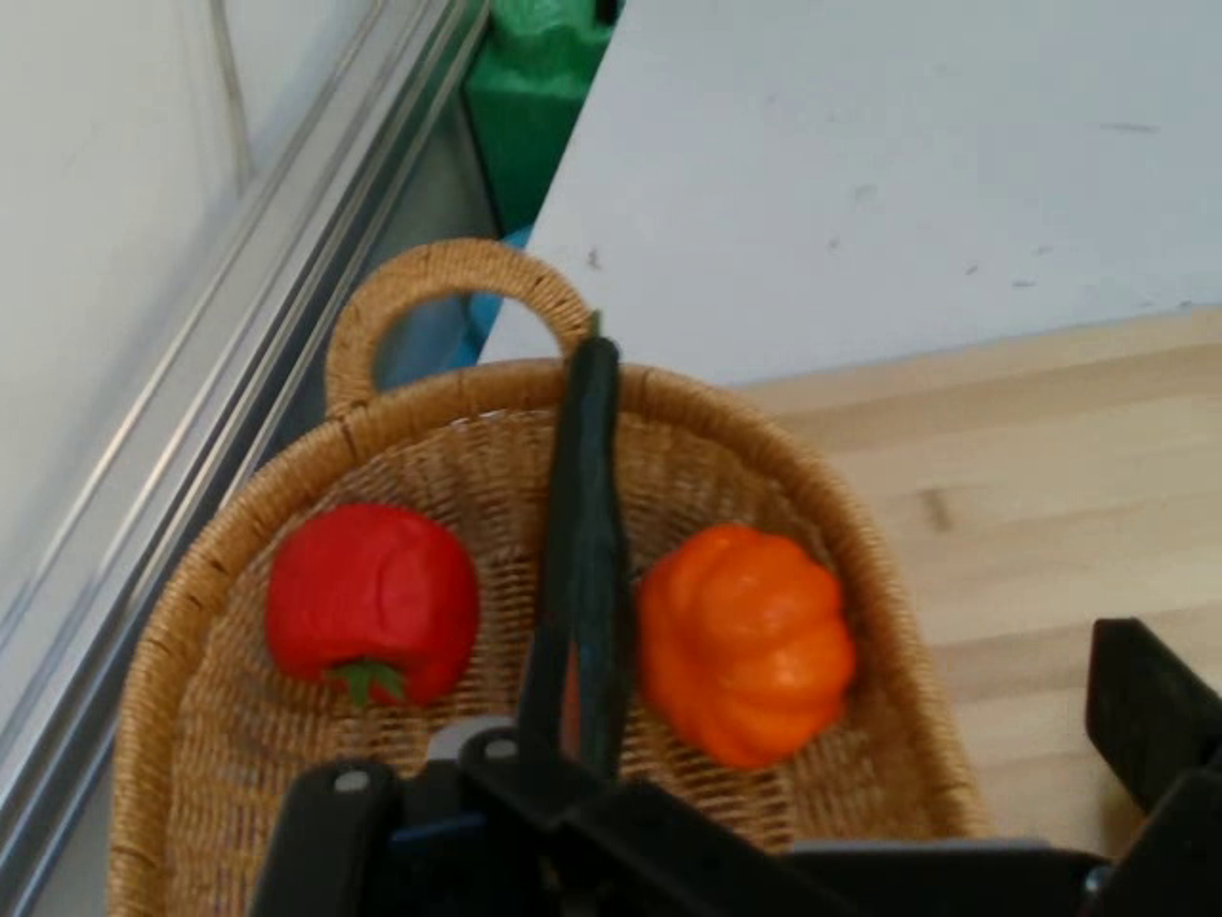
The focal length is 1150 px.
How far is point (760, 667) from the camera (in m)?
0.37
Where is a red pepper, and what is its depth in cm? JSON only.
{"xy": [367, 598], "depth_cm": 39.6}
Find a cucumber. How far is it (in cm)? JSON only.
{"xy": [583, 518], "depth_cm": 39.7}
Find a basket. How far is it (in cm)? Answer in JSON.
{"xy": [193, 633], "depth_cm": 40.8}
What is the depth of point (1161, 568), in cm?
44.7
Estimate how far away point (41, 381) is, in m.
0.57
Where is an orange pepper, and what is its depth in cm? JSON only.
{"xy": [745, 644], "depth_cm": 36.6}
